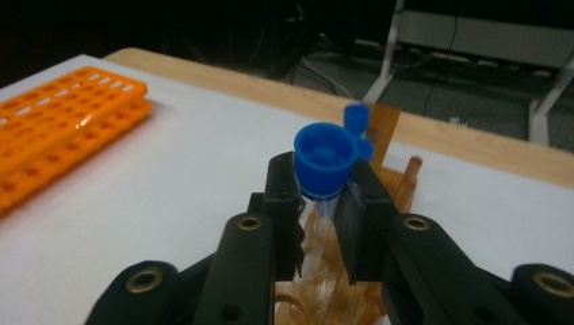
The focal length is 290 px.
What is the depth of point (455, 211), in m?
0.28
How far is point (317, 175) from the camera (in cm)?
7.9
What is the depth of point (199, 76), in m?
0.53
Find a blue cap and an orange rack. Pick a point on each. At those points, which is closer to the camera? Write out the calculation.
Blue cap: at (325, 144), depth ≈ 8.3 cm
Orange rack: at (72, 114), depth ≈ 32.7 cm
Comparison: 8.3 < 32.7
Closer to the camera: blue cap
